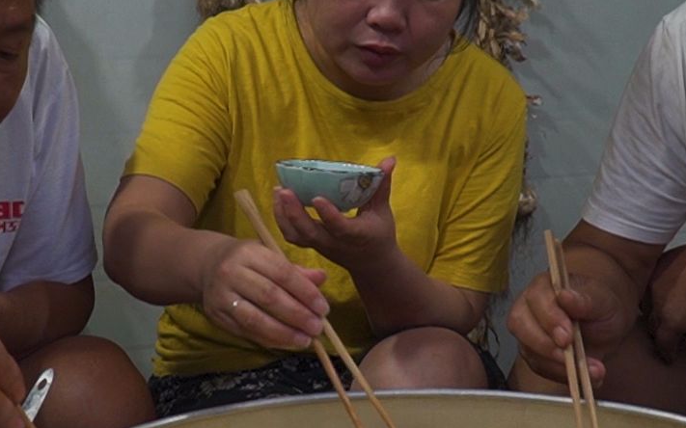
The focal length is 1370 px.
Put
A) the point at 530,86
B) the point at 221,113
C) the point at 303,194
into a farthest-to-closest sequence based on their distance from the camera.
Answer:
1. the point at 530,86
2. the point at 221,113
3. the point at 303,194

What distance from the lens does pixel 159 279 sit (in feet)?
7.39

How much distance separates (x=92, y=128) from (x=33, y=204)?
1015mm

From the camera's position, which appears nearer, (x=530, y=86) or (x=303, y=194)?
(x=303, y=194)

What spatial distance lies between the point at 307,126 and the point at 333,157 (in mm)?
78

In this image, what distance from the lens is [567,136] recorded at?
3.76 meters

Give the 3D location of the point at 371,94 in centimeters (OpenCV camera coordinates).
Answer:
(6, -23, 265)

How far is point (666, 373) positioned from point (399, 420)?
0.85 meters

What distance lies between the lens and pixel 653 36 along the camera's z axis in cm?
256

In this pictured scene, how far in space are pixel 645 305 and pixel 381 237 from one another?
0.63m

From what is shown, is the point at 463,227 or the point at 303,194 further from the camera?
the point at 463,227

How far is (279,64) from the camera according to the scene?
8.70 feet

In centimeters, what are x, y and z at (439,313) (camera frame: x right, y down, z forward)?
(17, 18, 248)

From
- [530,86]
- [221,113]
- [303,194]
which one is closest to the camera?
[303,194]

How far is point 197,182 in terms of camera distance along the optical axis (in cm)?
254

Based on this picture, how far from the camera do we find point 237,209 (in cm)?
262

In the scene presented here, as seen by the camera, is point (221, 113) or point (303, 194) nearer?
point (303, 194)

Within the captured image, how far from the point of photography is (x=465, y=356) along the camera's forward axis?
2333 millimetres

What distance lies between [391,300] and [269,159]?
1.37ft

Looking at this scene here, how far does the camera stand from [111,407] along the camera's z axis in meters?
2.21

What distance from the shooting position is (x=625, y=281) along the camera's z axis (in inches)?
97.6

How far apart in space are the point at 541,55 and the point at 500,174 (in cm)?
108

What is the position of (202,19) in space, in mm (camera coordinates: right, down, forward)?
(-339, -468, 3333)
